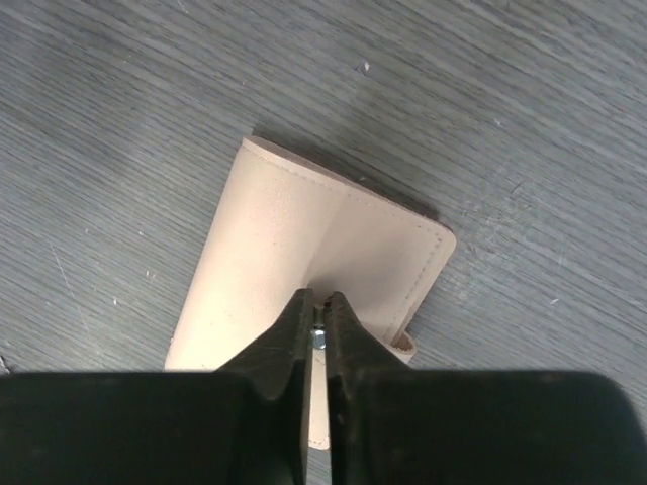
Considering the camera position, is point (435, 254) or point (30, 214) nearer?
point (435, 254)

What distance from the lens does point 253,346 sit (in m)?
0.094

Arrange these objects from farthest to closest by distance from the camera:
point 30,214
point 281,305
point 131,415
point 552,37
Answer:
1. point 30,214
2. point 281,305
3. point 552,37
4. point 131,415

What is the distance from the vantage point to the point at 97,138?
0.159 metres

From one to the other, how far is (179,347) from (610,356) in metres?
0.161

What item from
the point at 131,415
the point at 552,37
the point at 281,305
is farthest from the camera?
the point at 281,305

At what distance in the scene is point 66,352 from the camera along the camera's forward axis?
0.649 ft

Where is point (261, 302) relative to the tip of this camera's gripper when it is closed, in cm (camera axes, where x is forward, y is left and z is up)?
(0.4, 2.0, -0.1)

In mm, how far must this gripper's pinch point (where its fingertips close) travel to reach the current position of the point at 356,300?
13

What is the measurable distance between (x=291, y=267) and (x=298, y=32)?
74 mm

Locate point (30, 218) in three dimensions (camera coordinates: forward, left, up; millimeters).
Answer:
(176, 118, 10)

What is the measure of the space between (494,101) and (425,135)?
0.075ft

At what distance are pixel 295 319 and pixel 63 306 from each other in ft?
0.431

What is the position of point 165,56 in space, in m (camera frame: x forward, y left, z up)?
(0.145, 0.052, 0.062)

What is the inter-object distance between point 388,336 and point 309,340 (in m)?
0.064

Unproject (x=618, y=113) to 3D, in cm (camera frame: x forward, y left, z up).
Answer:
(12.9, -8.8, 3.8)

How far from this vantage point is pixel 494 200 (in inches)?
5.64

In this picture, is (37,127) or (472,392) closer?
(472,392)

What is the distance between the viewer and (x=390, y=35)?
0.433 ft

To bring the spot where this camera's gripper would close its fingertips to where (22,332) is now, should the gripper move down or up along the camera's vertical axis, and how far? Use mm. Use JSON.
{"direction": "down", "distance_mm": 21}

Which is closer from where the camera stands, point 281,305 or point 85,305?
point 281,305

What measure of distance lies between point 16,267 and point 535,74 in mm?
211

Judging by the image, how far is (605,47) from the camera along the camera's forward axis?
4.88 inches

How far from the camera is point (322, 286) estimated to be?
5.84 inches

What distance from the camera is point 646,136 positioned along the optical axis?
0.129m

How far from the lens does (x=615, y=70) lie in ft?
0.411

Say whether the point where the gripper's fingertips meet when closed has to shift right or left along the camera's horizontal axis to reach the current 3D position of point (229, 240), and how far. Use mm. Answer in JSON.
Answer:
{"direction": "left", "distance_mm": 30}
